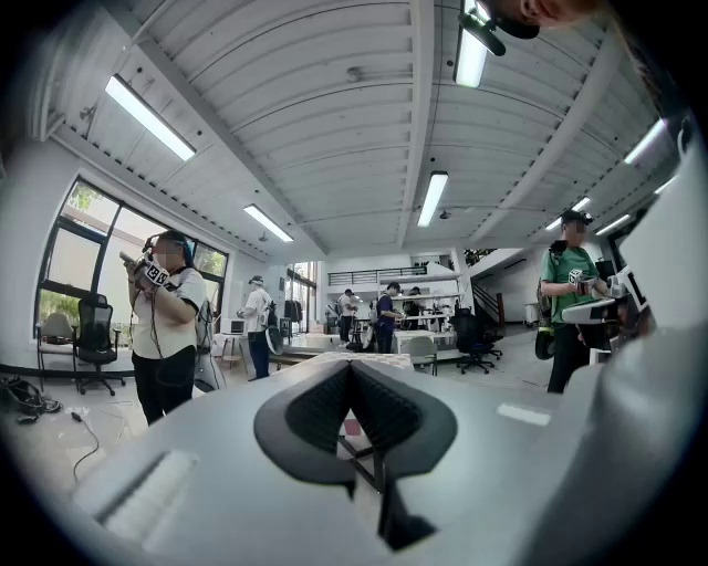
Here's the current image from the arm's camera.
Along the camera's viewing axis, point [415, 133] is 130.4 centimetres out.
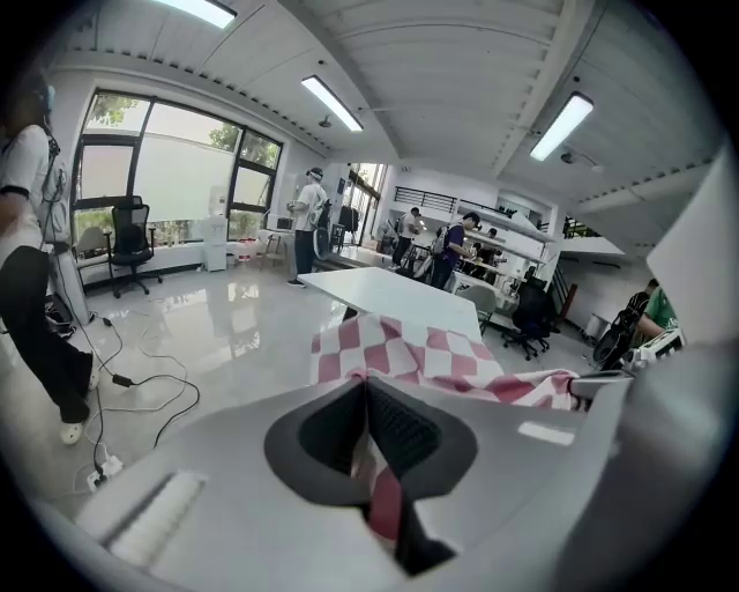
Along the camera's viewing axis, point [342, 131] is 268.0 centimetres out.
